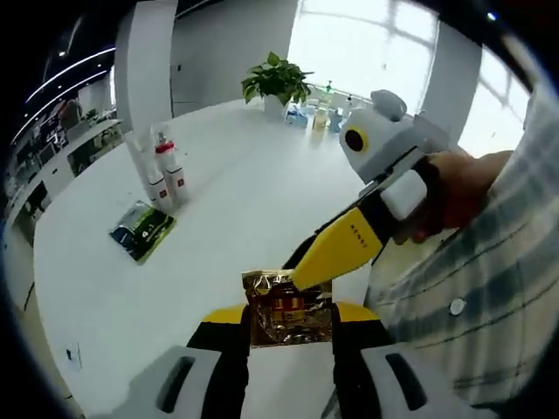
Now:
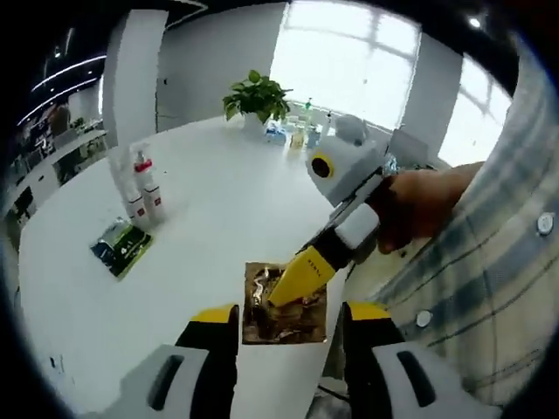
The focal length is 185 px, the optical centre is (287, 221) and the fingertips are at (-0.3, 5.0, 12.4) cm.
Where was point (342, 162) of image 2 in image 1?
[378, 136]
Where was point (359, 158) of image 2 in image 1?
[396, 132]
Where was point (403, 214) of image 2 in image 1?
[439, 196]
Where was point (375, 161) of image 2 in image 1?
[413, 136]
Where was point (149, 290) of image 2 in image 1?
[172, 273]
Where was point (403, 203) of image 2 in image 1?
[444, 180]
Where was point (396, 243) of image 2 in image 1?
[428, 230]
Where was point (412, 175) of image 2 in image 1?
[448, 155]
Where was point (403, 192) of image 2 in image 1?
[444, 169]
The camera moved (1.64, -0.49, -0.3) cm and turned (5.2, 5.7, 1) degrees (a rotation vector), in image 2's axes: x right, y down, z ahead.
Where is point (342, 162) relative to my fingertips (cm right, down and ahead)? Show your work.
Match in image 1: (378, 136)
Lens distortion: too large to triangulate
Depth: about 15.7 cm
Right of the camera: about 5.0 cm
Down from the camera: about -5.3 cm
Offset = (right, down, depth) - fingertips = (5.0, -5.3, 15.7) - (-0.3, 5.0, 12.4) = (5.3, -10.3, 3.3) cm
If I closed now, would that point be between the fingertips? no
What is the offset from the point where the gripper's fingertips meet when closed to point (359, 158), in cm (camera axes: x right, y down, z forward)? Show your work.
Match in image 1: (396, 132)
Lens distortion: too large to triangulate
Depth: about 14.7 cm
Right of the camera: about 6.3 cm
Down from the camera: about -5.5 cm
Offset = (right, down, depth) - fingertips = (6.3, -5.5, 14.7) - (-0.3, 5.0, 12.4) = (6.6, -10.5, 2.3) cm
If I closed now, would that point be between the fingertips? no
